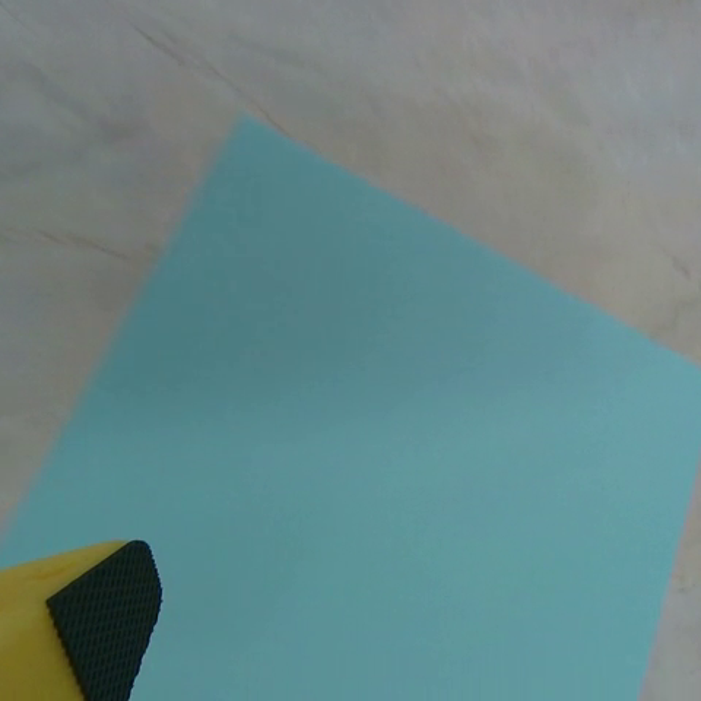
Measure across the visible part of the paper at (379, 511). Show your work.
Actual span ≈ 19.1 cm
Edges: (107, 359), (646, 661)
Span in pixels = √((646 − 107)² + (661 − 359)²) = 618 px
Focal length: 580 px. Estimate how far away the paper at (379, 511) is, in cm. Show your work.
Distance = focal length × actual span / span in pixels = 580 × 19.1 / 618 = 17.9 cm
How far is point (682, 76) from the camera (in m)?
0.233
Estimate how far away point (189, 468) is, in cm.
15.2
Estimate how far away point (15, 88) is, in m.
0.151
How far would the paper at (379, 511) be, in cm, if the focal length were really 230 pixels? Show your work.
Distance = focal length × actual span / span in pixels = 230 × 19.1 / 618 = 7.1 cm
